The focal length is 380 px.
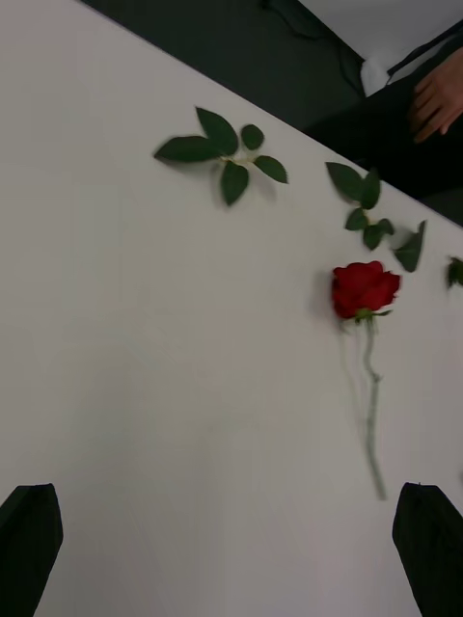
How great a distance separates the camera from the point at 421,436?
576mm

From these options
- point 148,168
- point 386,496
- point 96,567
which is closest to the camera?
point 96,567

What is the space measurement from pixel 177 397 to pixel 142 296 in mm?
94

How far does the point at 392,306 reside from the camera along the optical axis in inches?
22.88

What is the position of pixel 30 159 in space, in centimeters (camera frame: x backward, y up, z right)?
(-28.8, 11.5, -15.3)

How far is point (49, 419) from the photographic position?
0.885ft

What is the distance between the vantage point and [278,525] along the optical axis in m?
0.382

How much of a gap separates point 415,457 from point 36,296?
0.554 m

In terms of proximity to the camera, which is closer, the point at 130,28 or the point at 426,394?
the point at 426,394

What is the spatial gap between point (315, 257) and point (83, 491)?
0.360 meters

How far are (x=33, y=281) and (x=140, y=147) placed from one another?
16.1 centimetres

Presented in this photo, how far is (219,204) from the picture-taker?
0.398 metres

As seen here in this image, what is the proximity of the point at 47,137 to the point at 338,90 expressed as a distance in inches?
78.39

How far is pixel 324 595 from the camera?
407 mm

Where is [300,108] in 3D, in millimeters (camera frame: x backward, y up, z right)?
(-1684, 899, 318)

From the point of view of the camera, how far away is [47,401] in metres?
0.271

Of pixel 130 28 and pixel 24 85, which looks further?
pixel 130 28

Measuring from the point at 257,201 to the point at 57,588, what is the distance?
15.41 inches

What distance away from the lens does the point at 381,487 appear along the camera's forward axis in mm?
497

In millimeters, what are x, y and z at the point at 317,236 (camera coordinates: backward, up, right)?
(-492, 94, 115)

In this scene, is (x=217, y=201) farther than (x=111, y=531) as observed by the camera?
Yes

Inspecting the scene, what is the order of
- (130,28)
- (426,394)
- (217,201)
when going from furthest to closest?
1. (130,28)
2. (426,394)
3. (217,201)

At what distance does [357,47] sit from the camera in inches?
71.37
